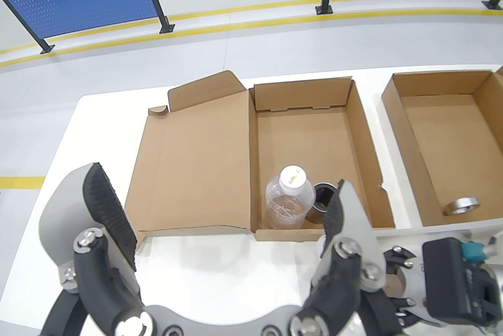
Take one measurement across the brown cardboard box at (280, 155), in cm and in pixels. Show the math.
Actual span ≈ 49.1 cm
Opposite edges: (138, 155), (375, 156)
Apparent span = √((375 − 138)² + (156 − 155)²) = 237 px
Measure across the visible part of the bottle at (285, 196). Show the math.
Actual span ≈ 6.7 cm
Opposite edges: (266, 196), (315, 196)
Apparent span = 315 − 266 = 49 px
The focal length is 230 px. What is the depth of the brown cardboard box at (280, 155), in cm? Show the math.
Depth = focal length × actual span / apparent span = 230 × 49.1 / 237 = 47.6 cm
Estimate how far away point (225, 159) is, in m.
0.45
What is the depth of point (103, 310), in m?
0.07
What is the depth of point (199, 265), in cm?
42.2
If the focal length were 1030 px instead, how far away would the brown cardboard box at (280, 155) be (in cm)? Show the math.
Depth = focal length × actual span / apparent span = 1030 × 49.1 / 237 = 213.4 cm
